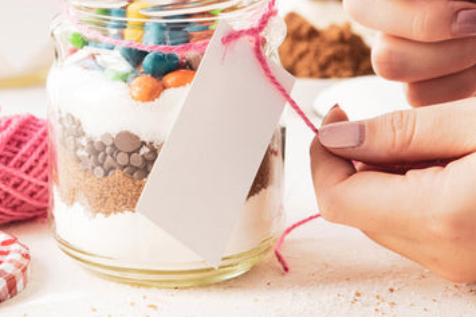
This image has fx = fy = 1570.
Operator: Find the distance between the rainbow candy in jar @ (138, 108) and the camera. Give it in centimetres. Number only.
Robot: 54.1
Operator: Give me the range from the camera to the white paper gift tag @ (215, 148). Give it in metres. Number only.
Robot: 0.537
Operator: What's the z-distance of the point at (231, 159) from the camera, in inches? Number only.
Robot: 21.2
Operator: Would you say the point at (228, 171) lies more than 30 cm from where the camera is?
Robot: Yes.
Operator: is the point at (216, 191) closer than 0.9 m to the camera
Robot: Yes.
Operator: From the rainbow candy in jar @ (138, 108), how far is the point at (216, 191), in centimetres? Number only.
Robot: 3.9
